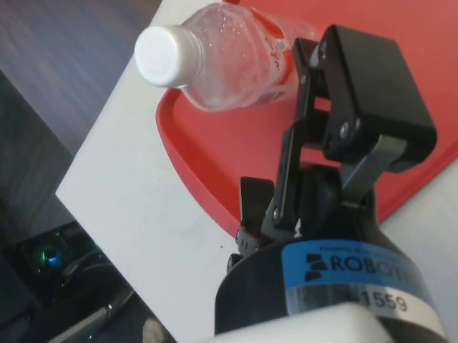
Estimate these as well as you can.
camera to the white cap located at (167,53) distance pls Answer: 22.6 centimeters.
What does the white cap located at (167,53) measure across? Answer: 3.5 centimeters.
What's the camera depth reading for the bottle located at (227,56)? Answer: 25.5 centimeters.
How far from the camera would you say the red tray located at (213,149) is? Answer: 49.8 centimeters.
